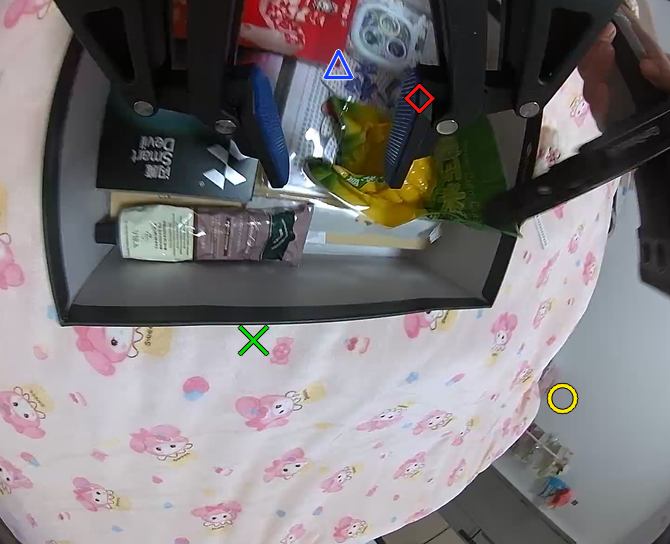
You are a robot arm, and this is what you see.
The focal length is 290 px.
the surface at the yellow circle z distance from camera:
1.559 m
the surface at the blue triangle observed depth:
0.148 m
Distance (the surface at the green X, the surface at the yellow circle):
2.481 m
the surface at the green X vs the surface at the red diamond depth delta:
0.182 m
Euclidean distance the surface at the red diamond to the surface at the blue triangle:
0.121 m
